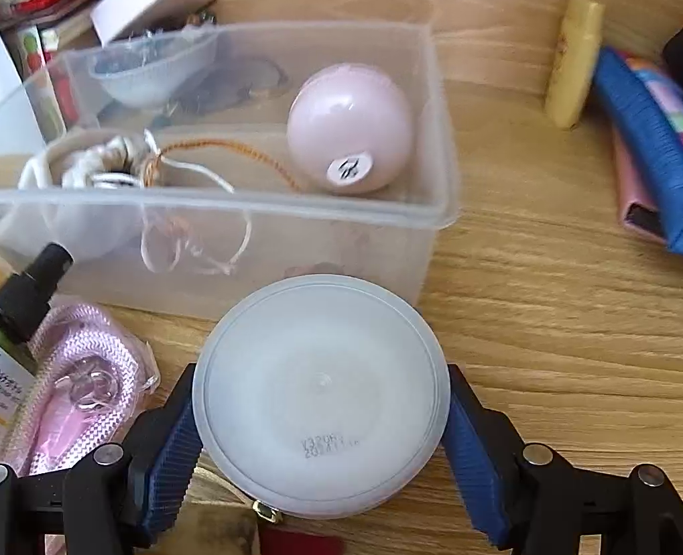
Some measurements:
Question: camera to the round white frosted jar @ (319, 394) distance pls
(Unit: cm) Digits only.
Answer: 9.5

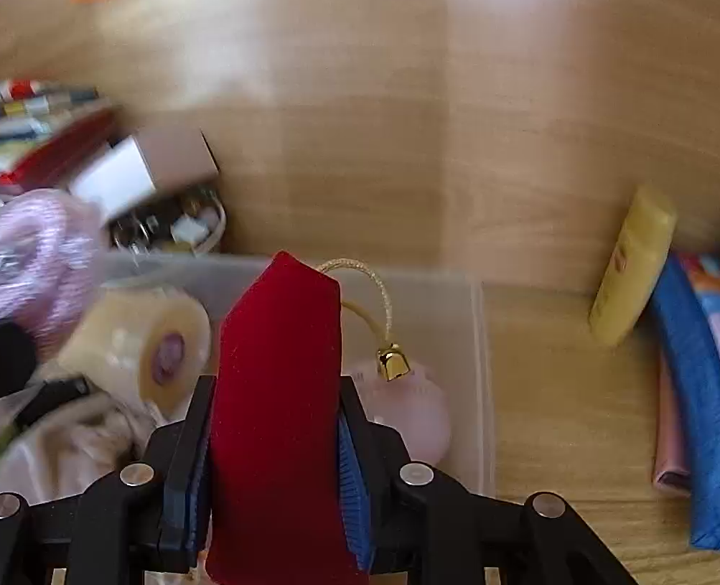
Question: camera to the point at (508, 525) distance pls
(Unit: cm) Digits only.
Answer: 7.5

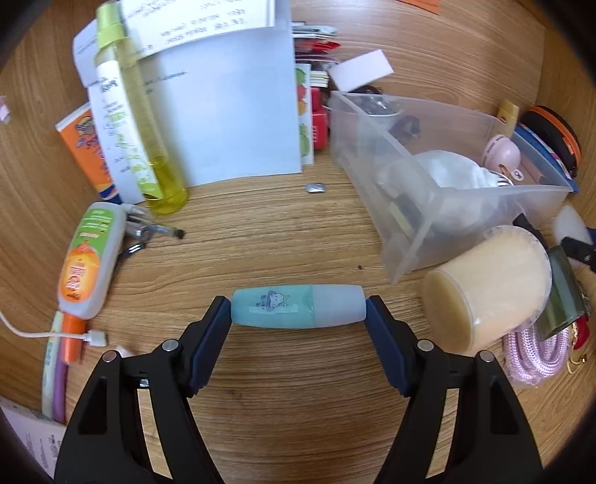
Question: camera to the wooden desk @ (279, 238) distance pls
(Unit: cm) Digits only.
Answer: 17.2

